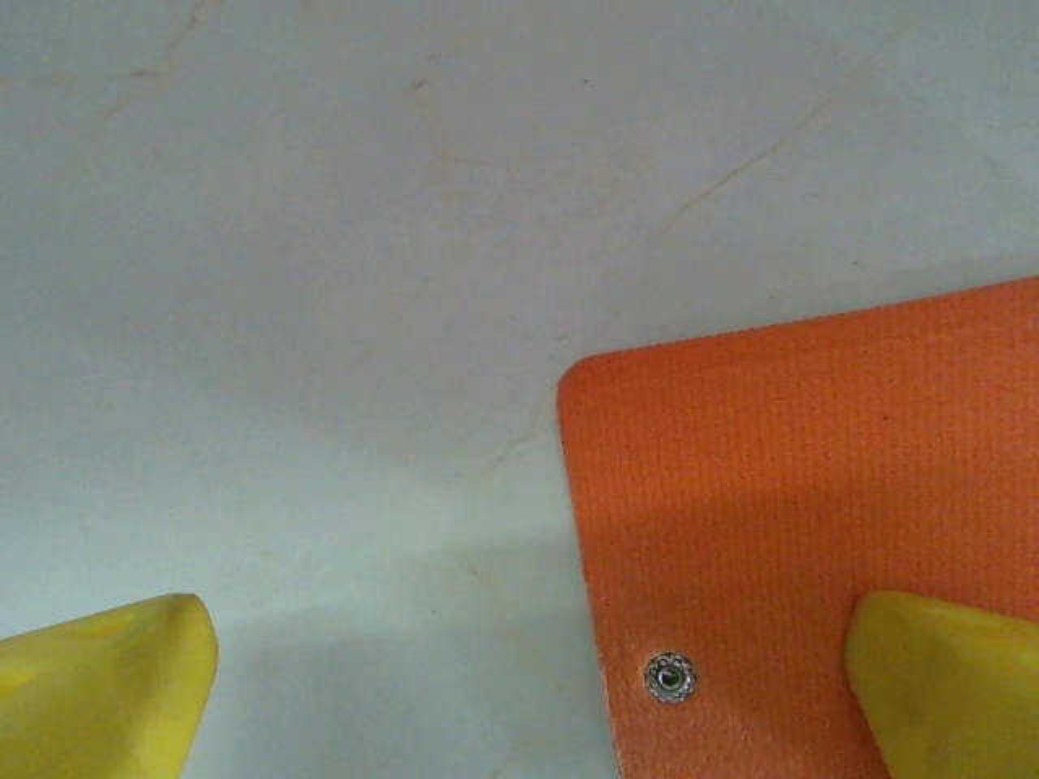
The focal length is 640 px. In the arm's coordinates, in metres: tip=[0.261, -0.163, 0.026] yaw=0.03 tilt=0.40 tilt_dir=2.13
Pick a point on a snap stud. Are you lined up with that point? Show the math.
Snap stud: pixel (668, 675)
Spot straight below the gripper: (546, 592)
Error right in the image ≈ 0.020 m
Error up in the image ≈ -0.012 m
Image right, in the arm's axes = (cos(yaw), sin(yaw)) = (cos(0.03), sin(0.03)) = (1.000, 0.030)
Image up, in the arm's axes = (-sin(yaw), cos(yaw)) = (-0.030, 1.000)
Move = error right × image right + error up × image up = 0.020 × (1.000, 0.030) + (-0.012) × (-0.030, 1.000) = (0.020, -0.011) m
Goal = tip + move = (0.261, -0.163) + (0.020, -0.011) = (0.281, -0.174) m
Length of the move = √(0.020² + (-0.011)²) = 0.023 m
Lined up (within 0.02 m)? 0.023 ≥ 0.02, so no
